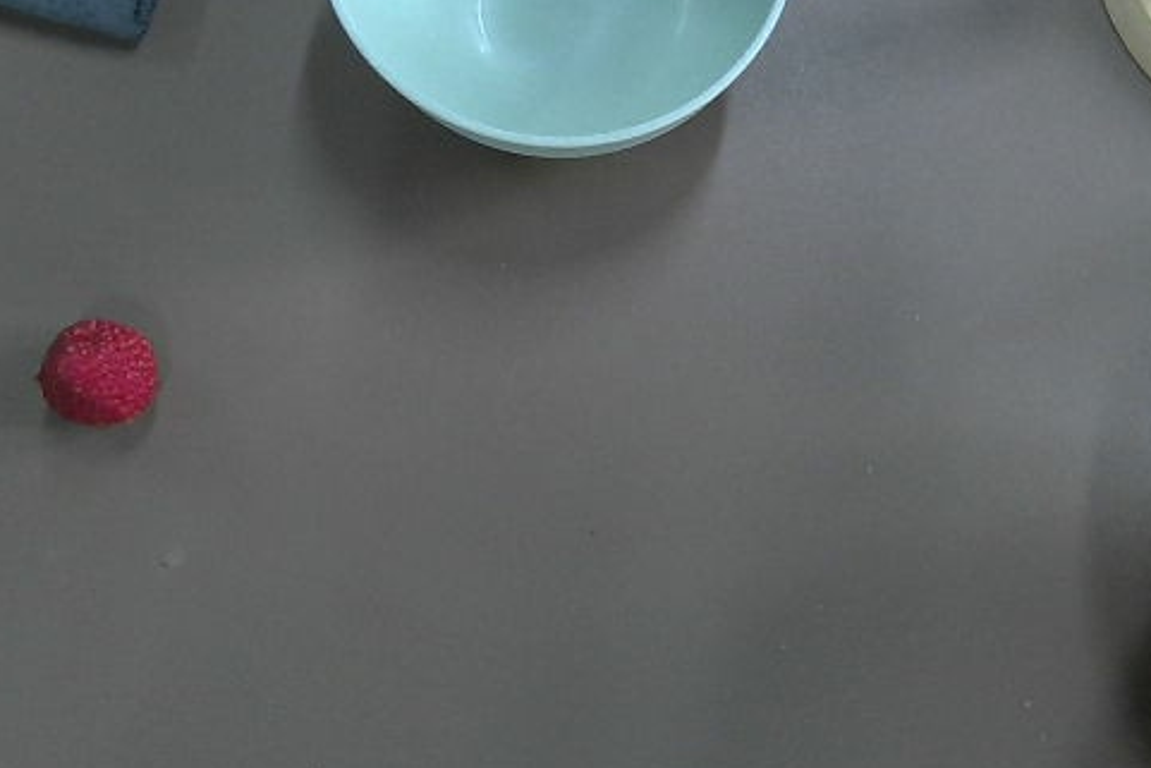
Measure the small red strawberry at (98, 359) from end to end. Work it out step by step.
Actual size ≈ 3.0 cm
Endpoints: (98, 319), (98, 424)
Apparent size = 424 - 319 = 105 px
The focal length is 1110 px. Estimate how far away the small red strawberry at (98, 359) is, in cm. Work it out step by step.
Distance from the camera = focal length · actual size / apparent size = 1110 · 3.0 / 105 = 31.7 cm
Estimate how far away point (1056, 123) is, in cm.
36.6
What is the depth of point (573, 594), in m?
0.332
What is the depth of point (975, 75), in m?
0.368
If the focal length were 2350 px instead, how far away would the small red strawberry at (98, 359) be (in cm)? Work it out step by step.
Distance from the camera = focal length · actual size / apparent size = 2350 · 3.0 / 105 = 67.1 cm
